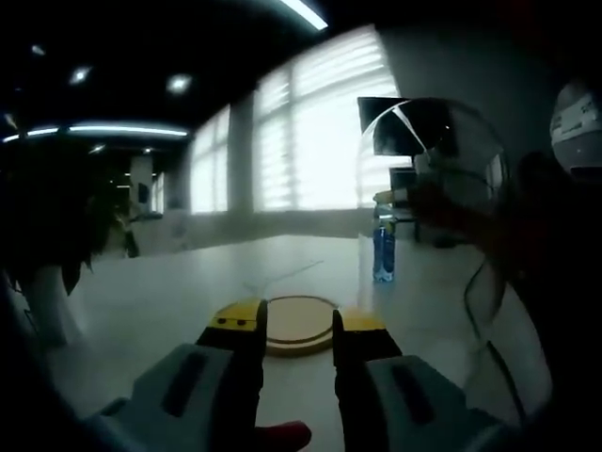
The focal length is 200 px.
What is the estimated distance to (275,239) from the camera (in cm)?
119.6

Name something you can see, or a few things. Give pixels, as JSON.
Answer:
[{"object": "clear dome cover", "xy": [442, 151]}]

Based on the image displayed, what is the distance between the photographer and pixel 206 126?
3.309 meters

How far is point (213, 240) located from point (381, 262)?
3.114 meters

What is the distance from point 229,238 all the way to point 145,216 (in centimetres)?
204.0

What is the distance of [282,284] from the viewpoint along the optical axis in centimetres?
46.5

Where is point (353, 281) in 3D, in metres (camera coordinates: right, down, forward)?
(0.116, 0.152, 0.462)

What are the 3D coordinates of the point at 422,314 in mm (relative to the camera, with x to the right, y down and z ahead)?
(193, 158, 259)

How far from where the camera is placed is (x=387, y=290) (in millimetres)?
382

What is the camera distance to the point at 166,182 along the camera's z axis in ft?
14.916

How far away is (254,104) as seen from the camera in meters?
2.368

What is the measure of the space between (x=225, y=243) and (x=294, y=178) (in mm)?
1551

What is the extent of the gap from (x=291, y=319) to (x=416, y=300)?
0.235 meters

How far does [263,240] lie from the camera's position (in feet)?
3.880

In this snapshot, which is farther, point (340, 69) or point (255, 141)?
point (255, 141)

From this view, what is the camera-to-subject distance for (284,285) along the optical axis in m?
0.455

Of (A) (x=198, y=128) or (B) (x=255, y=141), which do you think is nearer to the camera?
(B) (x=255, y=141)

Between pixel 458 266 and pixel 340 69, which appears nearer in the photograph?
pixel 458 266
